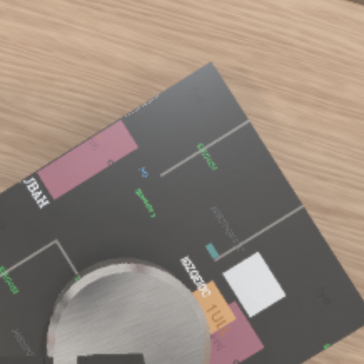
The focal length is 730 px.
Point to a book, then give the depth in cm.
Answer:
(92,209), 40.8 cm

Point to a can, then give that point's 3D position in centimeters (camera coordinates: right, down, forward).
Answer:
(132, 324), at (-2.6, 7.3, 37.7)

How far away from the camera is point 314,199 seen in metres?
0.45

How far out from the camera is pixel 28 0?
0.42 m

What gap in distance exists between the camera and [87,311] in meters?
0.37

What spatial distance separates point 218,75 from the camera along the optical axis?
418 mm
